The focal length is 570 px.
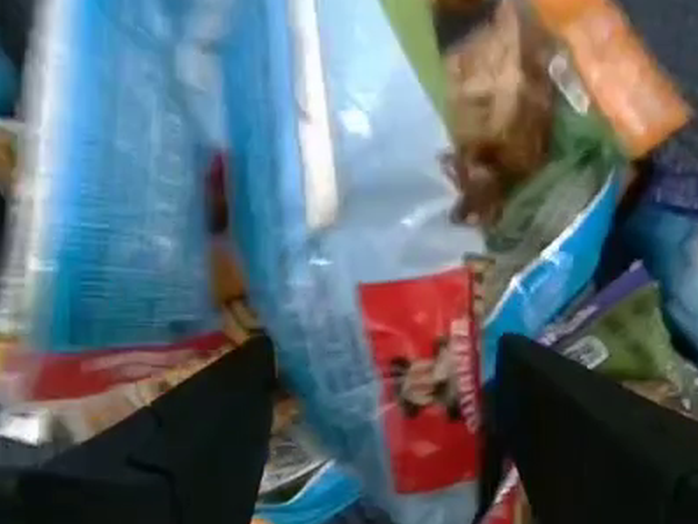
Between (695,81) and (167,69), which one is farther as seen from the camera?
(695,81)

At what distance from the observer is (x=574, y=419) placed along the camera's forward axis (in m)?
0.08

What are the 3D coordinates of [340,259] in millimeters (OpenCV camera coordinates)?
(-1, 0, 86)

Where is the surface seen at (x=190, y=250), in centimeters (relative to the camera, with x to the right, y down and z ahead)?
(-2.8, -0.2, 10.1)

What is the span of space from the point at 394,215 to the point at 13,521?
0.06 metres

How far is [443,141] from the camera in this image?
88mm

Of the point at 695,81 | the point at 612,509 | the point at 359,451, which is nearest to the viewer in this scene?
the point at 612,509

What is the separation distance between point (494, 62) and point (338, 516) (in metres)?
0.11

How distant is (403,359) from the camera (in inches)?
3.43

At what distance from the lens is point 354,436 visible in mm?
91

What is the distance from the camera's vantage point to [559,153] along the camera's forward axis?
0.11 metres

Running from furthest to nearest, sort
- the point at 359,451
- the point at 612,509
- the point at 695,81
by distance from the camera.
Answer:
the point at 695,81 → the point at 359,451 → the point at 612,509

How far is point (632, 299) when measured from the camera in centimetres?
12.7

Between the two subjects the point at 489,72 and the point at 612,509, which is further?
the point at 489,72

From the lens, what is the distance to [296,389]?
0.309 feet

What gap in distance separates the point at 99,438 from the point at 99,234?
0.04 metres

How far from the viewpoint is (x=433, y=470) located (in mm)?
90

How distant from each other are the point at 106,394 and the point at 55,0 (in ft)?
0.21

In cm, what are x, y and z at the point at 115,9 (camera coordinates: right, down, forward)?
(-3.6, -3.9, 8.7)

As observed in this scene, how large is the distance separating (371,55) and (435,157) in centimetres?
1.8

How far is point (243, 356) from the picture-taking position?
91 mm

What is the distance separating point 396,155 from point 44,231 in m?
0.06
